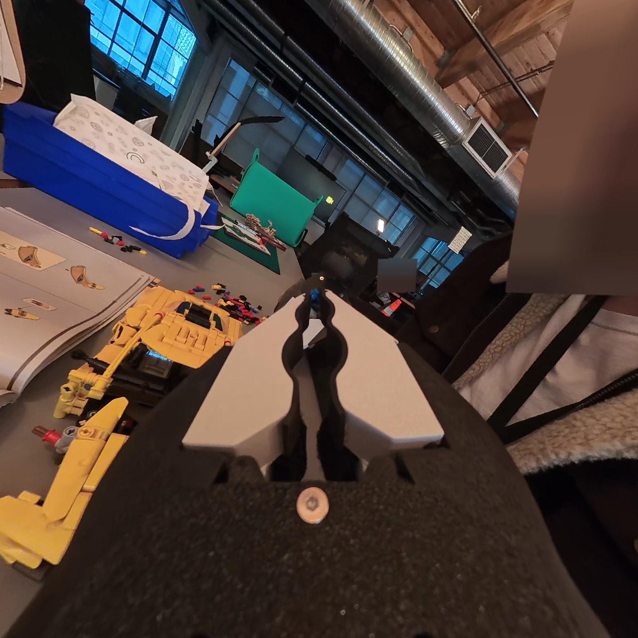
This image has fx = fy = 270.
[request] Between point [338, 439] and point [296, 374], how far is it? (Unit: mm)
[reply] about 133 millimetres
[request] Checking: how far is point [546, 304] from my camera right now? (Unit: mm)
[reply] about 289 millimetres
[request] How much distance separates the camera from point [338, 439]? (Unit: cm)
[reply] about 32 centimetres
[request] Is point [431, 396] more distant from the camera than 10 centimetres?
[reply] no
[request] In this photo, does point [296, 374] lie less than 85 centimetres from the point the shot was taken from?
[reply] yes
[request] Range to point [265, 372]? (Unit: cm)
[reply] about 8 centimetres
